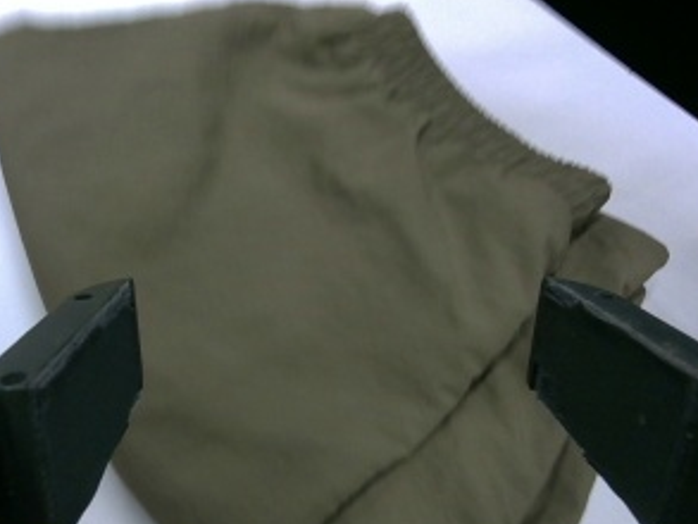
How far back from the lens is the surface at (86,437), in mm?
roughly 69 mm

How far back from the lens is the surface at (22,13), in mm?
roughly 285 mm

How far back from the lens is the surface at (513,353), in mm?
roughly 234 mm

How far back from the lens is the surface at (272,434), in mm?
roughly 179 mm

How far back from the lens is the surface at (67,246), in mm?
roughly 189 mm

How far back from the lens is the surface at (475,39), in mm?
roughly 448 mm

